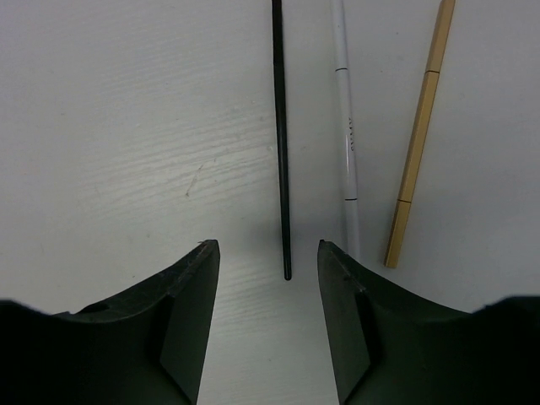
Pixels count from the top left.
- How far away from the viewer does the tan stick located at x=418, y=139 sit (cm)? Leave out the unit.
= 18.7
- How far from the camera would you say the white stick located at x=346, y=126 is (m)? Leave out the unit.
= 0.192
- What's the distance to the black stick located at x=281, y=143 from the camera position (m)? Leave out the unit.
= 0.194
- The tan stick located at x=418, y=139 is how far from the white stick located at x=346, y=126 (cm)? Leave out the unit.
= 4.1
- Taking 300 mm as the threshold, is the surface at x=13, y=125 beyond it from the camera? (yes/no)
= no
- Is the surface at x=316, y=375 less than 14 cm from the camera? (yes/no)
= no
